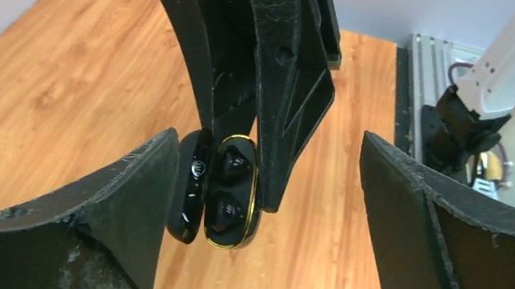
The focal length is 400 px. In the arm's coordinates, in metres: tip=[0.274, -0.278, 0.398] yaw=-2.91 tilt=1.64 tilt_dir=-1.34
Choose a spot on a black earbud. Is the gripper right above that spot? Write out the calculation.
Black earbud: at (226, 212)
Going straight down, the gripper lands at: (257, 195)
Gap right in the picture ≈ -0.014 m
Gap up in the picture ≈ -0.008 m
Picture right, in the arm's axes = (cos(yaw), sin(yaw)) = (cos(-2.91), sin(-2.91)) = (-0.973, -0.230)
Picture up, in the arm's axes = (-sin(yaw), cos(yaw)) = (0.230, -0.973)
Move = gap right * picture right + gap up * picture up = -0.014 * (-0.973, -0.230) + (-0.008) * (0.230, -0.973) = (0.012, 0.011) m
New position = tip + move = (0.274, -0.278) + (0.012, 0.011) = (0.286, -0.267) m
Length of the move = sqrt(0.012^2 + 0.011^2) = 0.016 m
Lined up (within 0.02 m)? 0.016 < 0.02, so yes
